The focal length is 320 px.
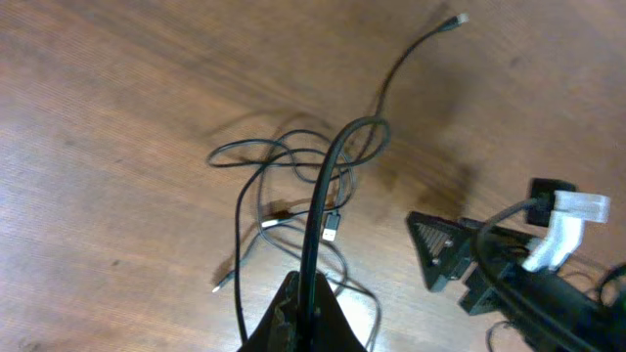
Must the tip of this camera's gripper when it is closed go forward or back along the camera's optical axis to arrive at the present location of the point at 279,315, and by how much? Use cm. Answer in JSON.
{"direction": "back", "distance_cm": 2.8}

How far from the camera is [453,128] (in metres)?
0.357

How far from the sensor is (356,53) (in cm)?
30.7

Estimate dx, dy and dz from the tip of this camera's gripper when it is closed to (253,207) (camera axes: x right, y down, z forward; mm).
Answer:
(-58, -3, 215)

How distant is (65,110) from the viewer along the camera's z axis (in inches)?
9.78

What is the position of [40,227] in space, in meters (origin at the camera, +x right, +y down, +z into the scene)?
(-0.227, 0.042, 0.261)

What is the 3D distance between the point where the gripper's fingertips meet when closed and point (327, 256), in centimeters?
25.6

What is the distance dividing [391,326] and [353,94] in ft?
0.932

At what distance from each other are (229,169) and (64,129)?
13.3 cm

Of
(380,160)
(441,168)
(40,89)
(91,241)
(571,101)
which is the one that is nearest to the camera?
(40,89)

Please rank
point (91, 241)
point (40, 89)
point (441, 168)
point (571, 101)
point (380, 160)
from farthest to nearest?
point (571, 101) > point (441, 168) > point (380, 160) > point (91, 241) > point (40, 89)

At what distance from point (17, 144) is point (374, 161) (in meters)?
0.309

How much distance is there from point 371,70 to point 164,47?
0.188 meters

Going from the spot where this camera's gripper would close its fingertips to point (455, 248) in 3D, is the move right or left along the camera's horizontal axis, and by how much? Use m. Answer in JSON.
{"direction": "right", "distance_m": 0.120}

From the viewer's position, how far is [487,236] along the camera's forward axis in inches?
10.39

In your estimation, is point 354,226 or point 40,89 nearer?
point 40,89

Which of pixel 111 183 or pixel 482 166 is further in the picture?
pixel 482 166

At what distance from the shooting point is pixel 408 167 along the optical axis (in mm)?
351

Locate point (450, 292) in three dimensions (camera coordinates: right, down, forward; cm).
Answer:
(17.7, 15.1, 41.0)

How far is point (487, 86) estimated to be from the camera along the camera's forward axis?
0.358 metres

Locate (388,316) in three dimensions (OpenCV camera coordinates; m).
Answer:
(0.092, 0.171, 0.388)

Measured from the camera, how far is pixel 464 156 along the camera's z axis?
369 mm

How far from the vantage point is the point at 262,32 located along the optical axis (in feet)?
0.914

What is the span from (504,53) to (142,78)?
0.374 meters

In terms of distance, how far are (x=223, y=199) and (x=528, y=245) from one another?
0.304m

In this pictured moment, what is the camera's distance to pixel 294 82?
296mm
